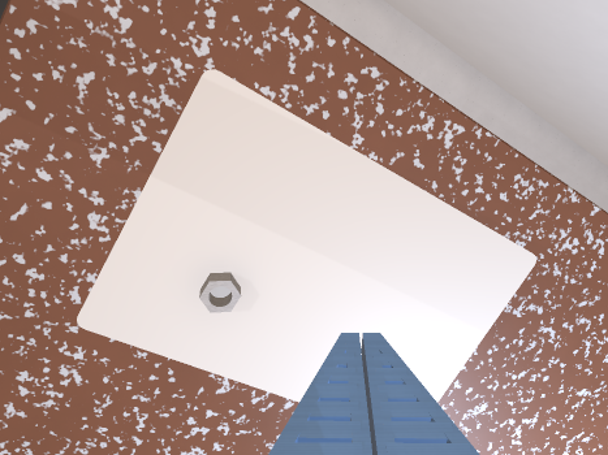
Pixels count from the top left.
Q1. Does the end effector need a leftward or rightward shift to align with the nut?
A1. left

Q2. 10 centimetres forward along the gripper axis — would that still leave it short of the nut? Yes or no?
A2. yes

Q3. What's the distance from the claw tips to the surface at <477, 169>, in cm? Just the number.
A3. 37.6

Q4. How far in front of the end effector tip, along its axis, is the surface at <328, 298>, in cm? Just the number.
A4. 27.0

